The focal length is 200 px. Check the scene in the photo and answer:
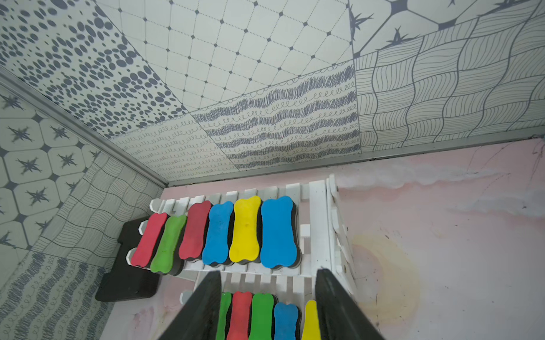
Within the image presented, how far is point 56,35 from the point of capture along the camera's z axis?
39.8 centimetres

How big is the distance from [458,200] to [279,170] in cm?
43.4

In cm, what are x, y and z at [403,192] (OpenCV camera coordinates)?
(30.2, 4.9, 47.0)

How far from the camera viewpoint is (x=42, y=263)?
0.514m

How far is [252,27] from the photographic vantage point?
1.144 ft

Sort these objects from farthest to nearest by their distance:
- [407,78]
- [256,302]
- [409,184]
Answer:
[409,184], [407,78], [256,302]

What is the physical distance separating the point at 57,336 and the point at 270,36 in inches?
35.23

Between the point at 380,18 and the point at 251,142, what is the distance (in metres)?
0.394

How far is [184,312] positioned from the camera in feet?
0.220

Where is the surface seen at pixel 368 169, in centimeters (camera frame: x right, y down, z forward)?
(25.3, -0.3, 53.3)

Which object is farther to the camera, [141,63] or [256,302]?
[141,63]

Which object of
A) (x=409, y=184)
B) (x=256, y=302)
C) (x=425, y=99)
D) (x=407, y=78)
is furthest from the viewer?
(x=409, y=184)

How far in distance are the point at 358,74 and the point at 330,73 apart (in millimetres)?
54

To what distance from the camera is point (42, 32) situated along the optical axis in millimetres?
395

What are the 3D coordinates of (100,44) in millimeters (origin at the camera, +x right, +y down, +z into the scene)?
(-365, -248, 402)

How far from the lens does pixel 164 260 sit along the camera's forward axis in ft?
0.806

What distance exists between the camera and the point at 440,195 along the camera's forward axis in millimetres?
438

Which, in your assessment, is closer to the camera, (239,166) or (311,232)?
(311,232)

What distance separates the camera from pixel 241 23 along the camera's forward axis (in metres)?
0.346

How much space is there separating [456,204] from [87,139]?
3.360 feet

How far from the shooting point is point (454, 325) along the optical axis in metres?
0.336

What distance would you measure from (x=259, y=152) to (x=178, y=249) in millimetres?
414
